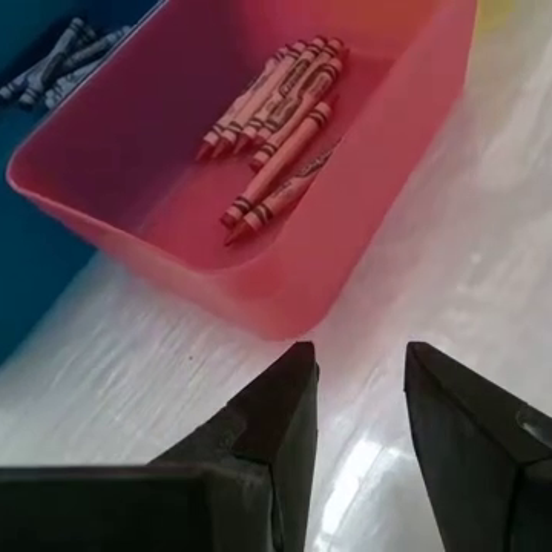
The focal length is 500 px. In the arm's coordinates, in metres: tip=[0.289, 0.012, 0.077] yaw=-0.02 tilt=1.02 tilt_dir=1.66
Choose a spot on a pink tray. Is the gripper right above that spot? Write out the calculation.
Pink tray: pixel (103, 167)
Going straight down, the gripper lands at: (382, 470)
Offset right in the image ≈ -0.109 m
Offset up in the image ≈ 0.123 m
Image right, in the arm's axes = (cos(yaw), sin(yaw)) = (cos(-0.02), sin(-0.02)) = (1.000, -0.020)
Image up, in the arm's axes = (-sin(yaw), cos(yaw)) = (0.020, 1.000)
Move = offset right × image right + offset up × image up = -0.109 × (1.000, -0.020) + 0.123 × (0.020, 1.000) = (-0.107, 0.125) m
Goal = tip + move = (0.289, 0.012) + (-0.107, 0.125) = (0.182, 0.137) m
Length of the move = √((-0.107)² + 0.125²) = 0.165 m
Lined up (within 0.02 m)? 0.165 ≥ 0.02, so no
